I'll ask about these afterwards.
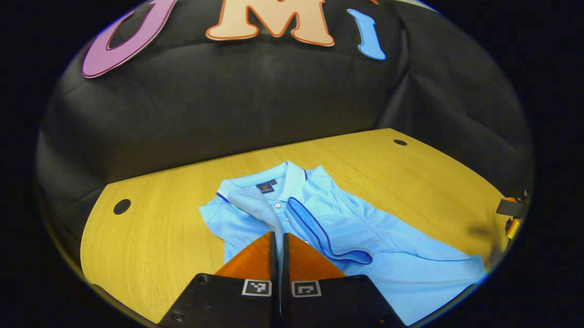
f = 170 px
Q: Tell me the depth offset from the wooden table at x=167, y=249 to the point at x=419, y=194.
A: roughly 10.9 centimeters
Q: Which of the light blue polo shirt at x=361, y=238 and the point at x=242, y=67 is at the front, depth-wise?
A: the light blue polo shirt at x=361, y=238
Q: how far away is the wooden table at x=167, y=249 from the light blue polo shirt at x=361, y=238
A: roughly 25.9 centimeters
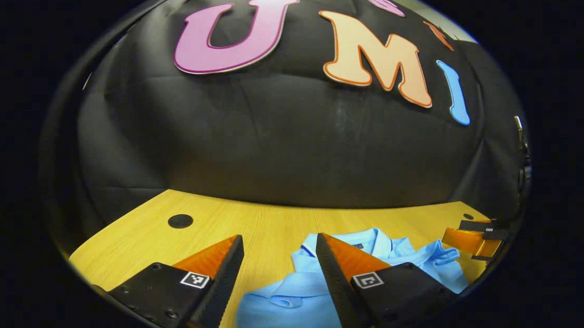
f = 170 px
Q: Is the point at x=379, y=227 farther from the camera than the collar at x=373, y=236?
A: yes
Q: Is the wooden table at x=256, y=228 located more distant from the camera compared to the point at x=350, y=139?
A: no
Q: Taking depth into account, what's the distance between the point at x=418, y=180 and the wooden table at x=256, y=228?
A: roughly 46.5 centimeters
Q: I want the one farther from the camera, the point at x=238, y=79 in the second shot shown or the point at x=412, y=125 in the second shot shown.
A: the point at x=412, y=125 in the second shot shown
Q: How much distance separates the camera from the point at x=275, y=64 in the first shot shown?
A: roughly 33.0 centimeters
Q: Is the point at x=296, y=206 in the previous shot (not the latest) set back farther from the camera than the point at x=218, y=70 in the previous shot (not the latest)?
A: no
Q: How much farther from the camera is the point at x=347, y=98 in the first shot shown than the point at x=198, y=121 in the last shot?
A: 16.7 centimeters
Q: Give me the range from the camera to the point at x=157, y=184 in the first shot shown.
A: roughly 27.8 centimeters
